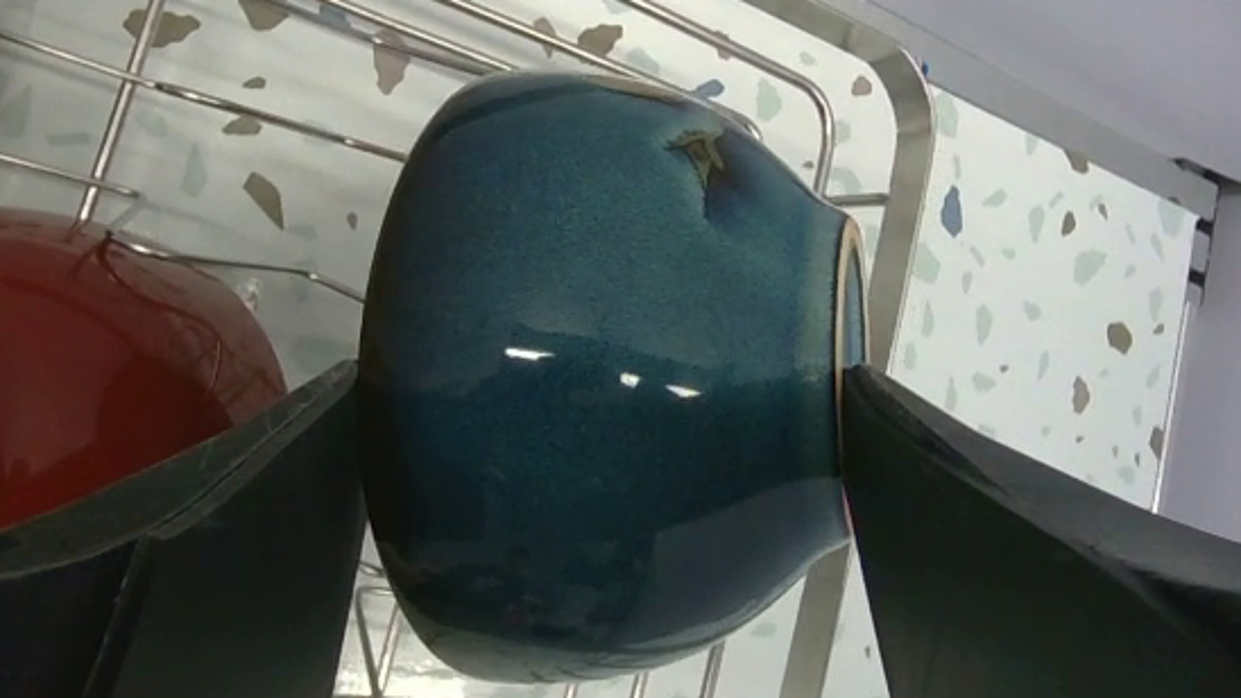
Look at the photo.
In camera coordinates, the dish rack has a depth of 271 millimetres.
The real width of the dark teal glazed ceramic bowl at (614, 322) is roughly 71 millimetres.
In the real scene, the dish rack at (284, 5) and the dark teal glazed ceramic bowl at (614, 322) are separated by 198 millimetres, point to point.
